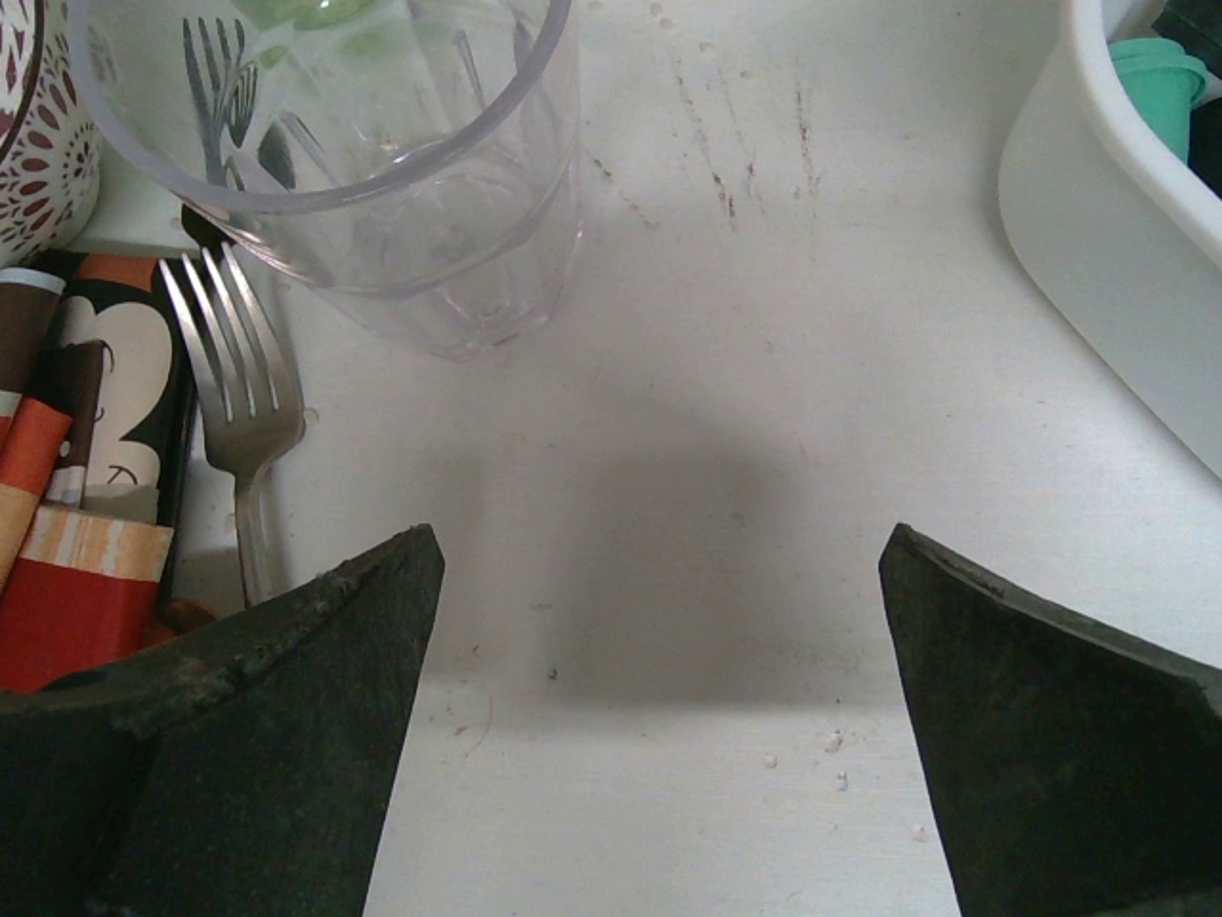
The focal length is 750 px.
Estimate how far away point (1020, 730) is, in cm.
9.2
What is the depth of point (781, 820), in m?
0.17
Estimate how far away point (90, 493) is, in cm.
17.9
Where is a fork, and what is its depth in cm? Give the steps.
Pixel: (252, 405)
Edge pixels: (204, 432), (302, 408)
Apparent span = √((302 - 204)² + (432 - 408)²) = 101 px
Physical span ≈ 2.6 cm
Distance = focal length · physical span / apparent span = 750 · 2.6 / 101 = 19.3 cm
